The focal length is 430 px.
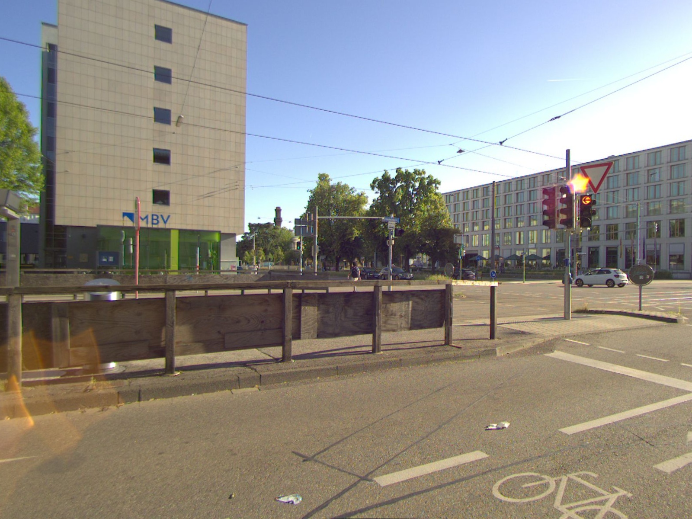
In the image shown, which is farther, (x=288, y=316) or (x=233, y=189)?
(x=233, y=189)

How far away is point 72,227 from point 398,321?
3553cm

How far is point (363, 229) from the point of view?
72.6 metres

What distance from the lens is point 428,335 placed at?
7826 millimetres

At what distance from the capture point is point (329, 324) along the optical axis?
6202mm

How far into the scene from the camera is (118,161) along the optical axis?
35.6m

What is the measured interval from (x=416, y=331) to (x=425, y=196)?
57624 mm

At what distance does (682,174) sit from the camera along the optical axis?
69939 mm

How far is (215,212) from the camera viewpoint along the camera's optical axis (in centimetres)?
3886

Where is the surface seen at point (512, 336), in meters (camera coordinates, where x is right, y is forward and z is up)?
(3.14, 7.83, -1.39)

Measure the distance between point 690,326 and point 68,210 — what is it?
127 feet

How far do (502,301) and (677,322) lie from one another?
6295mm

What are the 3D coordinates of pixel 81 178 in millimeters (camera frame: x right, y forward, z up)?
(-20394, 34450, 6016)

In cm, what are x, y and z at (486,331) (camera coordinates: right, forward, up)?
(272, 806, -134)

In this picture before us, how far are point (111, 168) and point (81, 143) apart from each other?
8.43 feet

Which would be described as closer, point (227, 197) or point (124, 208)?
point (124, 208)

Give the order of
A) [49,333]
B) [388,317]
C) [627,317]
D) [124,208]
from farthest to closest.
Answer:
1. [124,208]
2. [627,317]
3. [388,317]
4. [49,333]

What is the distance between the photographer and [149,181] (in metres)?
36.6

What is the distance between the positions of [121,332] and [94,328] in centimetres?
26

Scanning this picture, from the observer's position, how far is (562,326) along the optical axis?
937 centimetres

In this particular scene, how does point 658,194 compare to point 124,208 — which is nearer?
point 124,208

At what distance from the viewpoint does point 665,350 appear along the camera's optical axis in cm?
703

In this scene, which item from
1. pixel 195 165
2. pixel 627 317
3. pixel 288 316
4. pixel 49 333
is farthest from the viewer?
pixel 195 165
